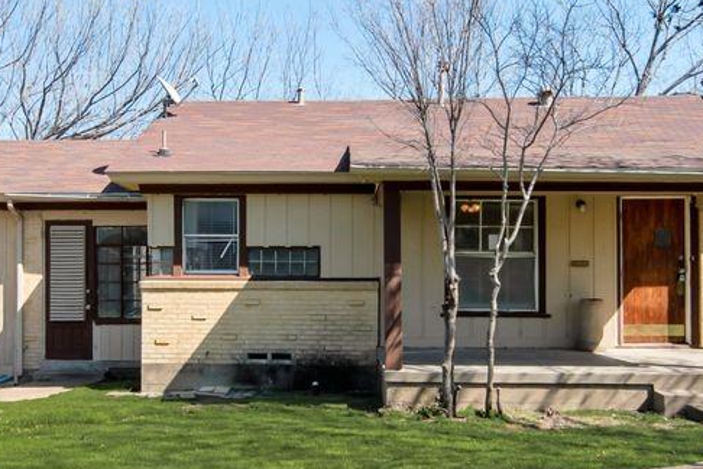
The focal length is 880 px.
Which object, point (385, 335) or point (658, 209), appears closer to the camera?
point (385, 335)

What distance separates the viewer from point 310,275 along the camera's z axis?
12.6m

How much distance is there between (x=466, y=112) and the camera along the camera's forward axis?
12.7 meters

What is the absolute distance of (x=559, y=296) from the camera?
1271cm

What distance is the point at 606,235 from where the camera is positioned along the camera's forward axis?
500 inches

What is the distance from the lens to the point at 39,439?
888cm

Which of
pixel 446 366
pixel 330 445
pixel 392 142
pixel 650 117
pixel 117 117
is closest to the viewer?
pixel 330 445

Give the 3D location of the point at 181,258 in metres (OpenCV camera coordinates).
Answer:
(-2.38, 0.34, 12.61)

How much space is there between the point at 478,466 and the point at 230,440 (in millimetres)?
2610

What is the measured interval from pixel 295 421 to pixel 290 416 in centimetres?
41

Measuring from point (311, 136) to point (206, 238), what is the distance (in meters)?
2.59

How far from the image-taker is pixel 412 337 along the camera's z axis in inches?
507

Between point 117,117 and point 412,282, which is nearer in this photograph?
point 412,282

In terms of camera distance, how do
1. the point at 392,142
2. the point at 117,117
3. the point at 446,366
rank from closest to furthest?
the point at 446,366 < the point at 392,142 < the point at 117,117

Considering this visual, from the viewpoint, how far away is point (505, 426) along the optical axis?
927 cm

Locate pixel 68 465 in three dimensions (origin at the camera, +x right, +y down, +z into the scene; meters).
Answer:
(-2.38, 1.95, 7.57)

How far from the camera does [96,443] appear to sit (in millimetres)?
8591

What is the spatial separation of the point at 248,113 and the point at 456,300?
7.10m

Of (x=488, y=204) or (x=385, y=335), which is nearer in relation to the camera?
(x=385, y=335)

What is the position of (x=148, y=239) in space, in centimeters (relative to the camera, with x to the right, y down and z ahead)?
(-293, 8, 1297)

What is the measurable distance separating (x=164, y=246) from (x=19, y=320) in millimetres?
3505

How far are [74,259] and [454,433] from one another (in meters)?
8.15

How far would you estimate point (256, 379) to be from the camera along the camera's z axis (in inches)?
483
